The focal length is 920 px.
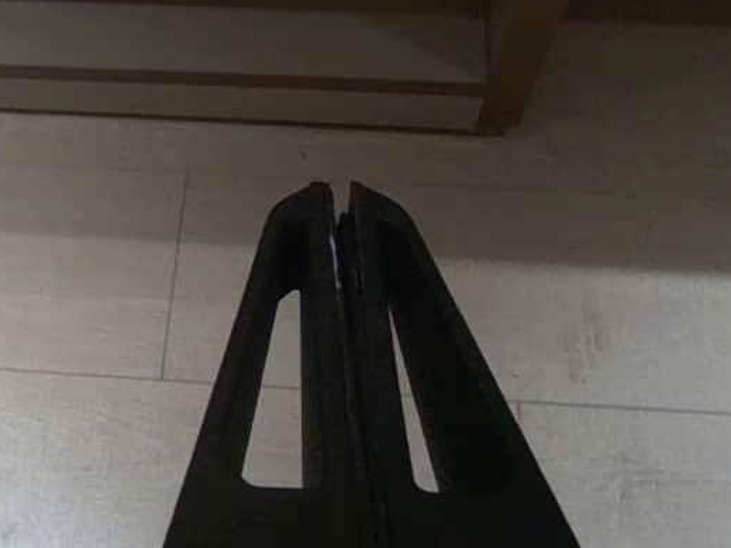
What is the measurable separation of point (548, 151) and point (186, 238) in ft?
1.096

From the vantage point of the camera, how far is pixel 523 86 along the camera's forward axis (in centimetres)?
78.4

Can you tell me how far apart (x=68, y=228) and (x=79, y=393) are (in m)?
0.152

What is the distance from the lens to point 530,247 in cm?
80.9

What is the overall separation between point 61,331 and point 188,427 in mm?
136

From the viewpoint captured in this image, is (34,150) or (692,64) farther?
(692,64)

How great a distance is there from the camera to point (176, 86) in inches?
30.88

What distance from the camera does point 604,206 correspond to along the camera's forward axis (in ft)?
2.726

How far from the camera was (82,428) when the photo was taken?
710mm

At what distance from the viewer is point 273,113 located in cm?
82.2

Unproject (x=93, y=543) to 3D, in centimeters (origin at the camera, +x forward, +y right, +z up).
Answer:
(67.5, -20.4, -20.2)

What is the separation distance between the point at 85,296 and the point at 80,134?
163 millimetres

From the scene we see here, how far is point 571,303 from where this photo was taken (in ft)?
2.595

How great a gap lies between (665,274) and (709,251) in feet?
0.150

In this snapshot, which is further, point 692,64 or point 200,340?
point 692,64

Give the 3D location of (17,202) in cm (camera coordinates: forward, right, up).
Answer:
(78.6, -30.9, 6.4)

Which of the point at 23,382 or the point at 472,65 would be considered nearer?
the point at 23,382

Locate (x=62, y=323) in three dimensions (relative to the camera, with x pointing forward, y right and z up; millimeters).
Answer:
(745, -253, -41)

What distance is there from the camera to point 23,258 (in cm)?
76.6

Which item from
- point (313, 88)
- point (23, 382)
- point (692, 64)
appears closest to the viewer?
point (23, 382)

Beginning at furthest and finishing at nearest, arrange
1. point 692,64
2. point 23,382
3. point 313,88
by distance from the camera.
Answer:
point 692,64 > point 313,88 > point 23,382

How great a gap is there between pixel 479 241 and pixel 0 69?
0.441 metres

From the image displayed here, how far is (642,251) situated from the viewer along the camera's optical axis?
2.676 ft
